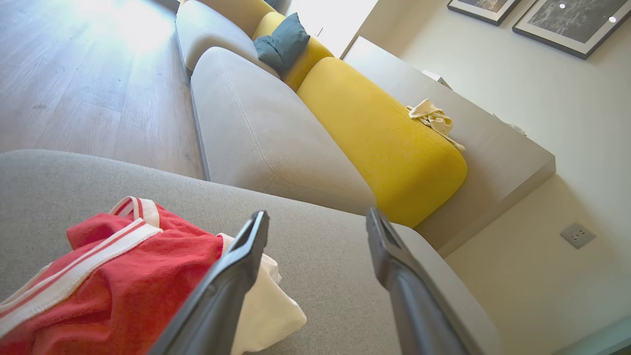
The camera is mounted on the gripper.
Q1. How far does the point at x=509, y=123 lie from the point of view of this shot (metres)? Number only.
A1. 1.189

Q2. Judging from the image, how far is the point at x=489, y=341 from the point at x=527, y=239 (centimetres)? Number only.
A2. 67.3

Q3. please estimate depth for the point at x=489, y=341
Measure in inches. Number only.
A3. 23.8

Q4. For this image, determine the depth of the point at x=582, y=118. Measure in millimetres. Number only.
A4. 1000

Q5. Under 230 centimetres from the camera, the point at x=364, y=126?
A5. Yes.

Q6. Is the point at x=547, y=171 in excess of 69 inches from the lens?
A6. No.

